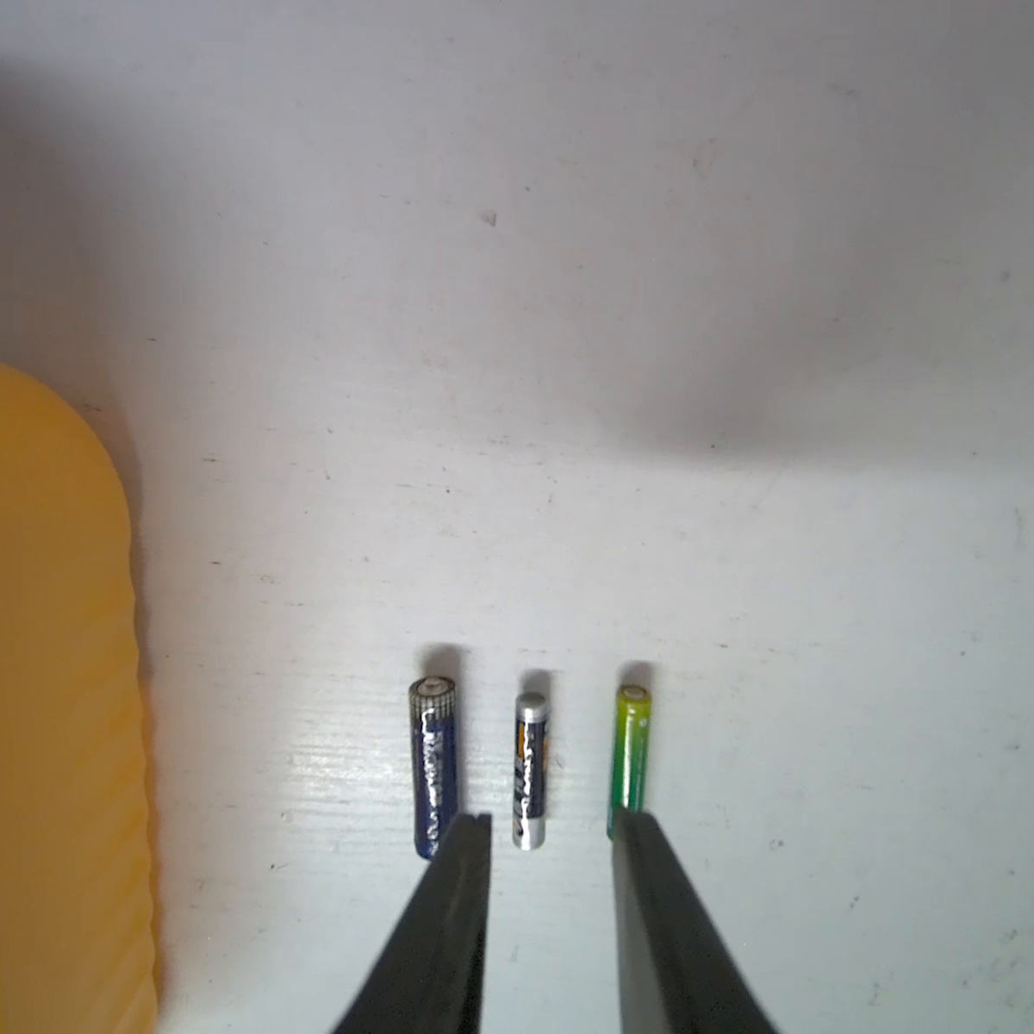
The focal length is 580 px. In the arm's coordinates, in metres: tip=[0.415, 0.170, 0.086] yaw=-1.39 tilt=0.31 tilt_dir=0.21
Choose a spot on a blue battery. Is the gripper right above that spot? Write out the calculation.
Blue battery: at (433, 713)
Spot straight below the gripper: (549, 661)
Error right in the image ~ -0.030 m
Error up in the image ~ -0.009 m
Image right, in the arm's axes = (cos(yaw), sin(yaw)) = (cos(-1.39), sin(-1.39)) = (0.180, -0.984)
Image up, in the arm's axes = (-sin(yaw), cos(yaw)) = (0.984, 0.180)
Move = error right * image right + error up * image up = -0.030 * (0.180, -0.984) + (-0.009) * (0.984, 0.180) = (-0.014, 0.028) m
Target = tip + move = (0.415, 0.170) + (-0.014, 0.028) = (0.401, 0.198) m
Length of the move = sqrt((-0.014)**2 + 0.028**2) = 0.031 m
Lined up (within 0.02 m)? 0.031 >= 0.02, so no
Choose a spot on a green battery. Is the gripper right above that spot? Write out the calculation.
Green battery: at (634, 698)
Spot straight below the gripper: (549, 661)
Error right in the image ~ 0.024 m
Error up in the image ~ -0.006 m
Image right, in the arm's axes = (cos(yaw), sin(yaw)) = (cos(-1.39), sin(-1.39)) = (0.180, -0.984)
Image up, in the arm's axes = (-sin(yaw), cos(yaw)) = (0.984, 0.180)
Move = error right * image right + error up * image up = 0.024 * (0.180, -0.984) + (-0.006) * (0.984, 0.180) = (-0.002, -0.025) m
Target = tip + move = (0.415, 0.170) + (-0.002, -0.025) = (0.413, 0.145) m
Length of the move = sqrt((-0.002)**2 + (-0.025)**2) = 0.025 m
Lined up (within 0.02 m)? 0.025 >= 0.02, so no
